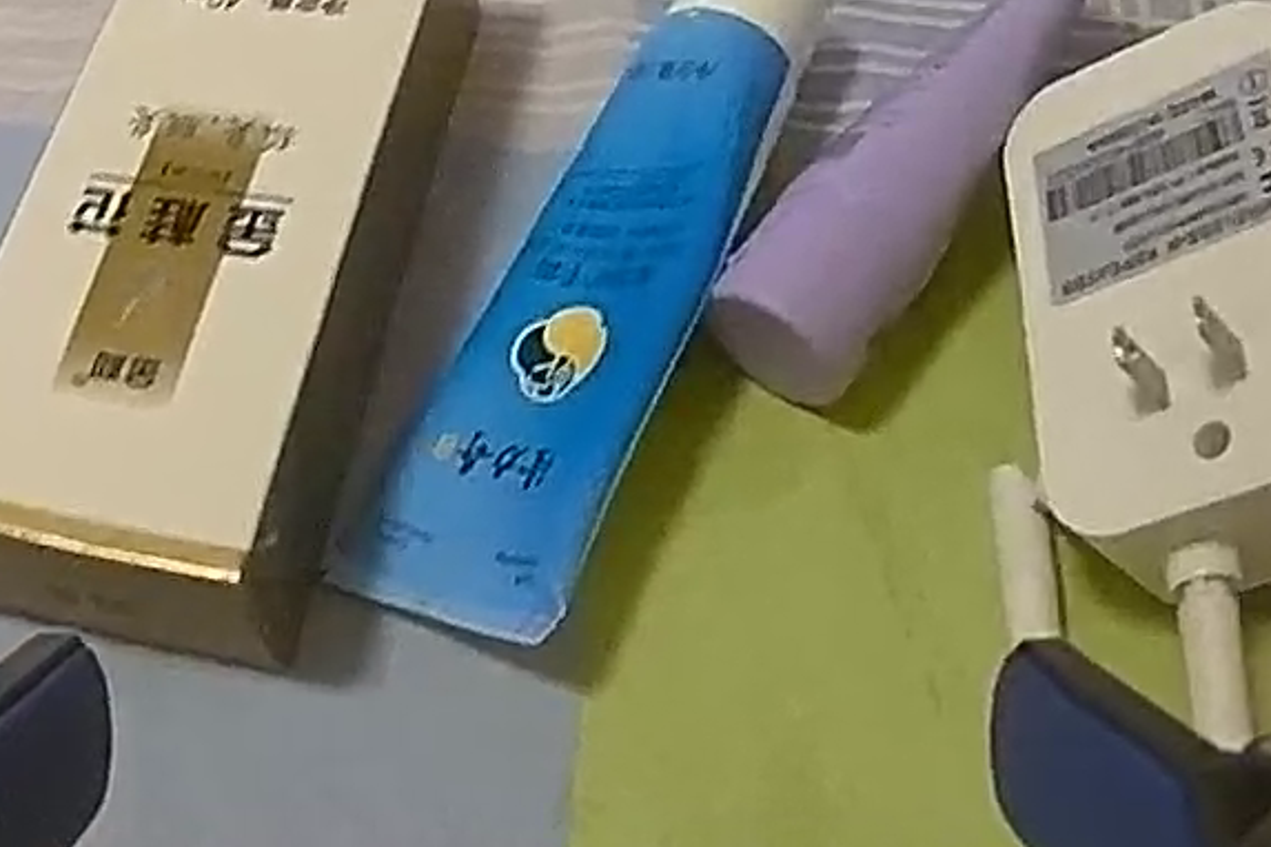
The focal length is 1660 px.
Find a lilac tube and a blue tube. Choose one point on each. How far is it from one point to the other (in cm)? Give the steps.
Lilac tube: pixel (910, 185), depth ≈ 27.0 cm
Blue tube: pixel (588, 318), depth ≈ 27.5 cm
Offset in the image plane ≈ 5.8 cm
Depth offset = 27.5 - 27.0 = 0.5 cm
Total distance = √(offset in the image plane² + depth offset²) = √(5.8² + 0.5²) = 5.8 cm
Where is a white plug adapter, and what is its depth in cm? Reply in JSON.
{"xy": [1210, 307], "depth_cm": 23.0}
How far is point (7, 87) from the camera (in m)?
0.335
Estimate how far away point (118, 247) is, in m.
0.262
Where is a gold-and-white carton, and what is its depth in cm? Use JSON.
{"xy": [200, 262], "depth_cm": 26.0}
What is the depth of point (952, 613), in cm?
25.4
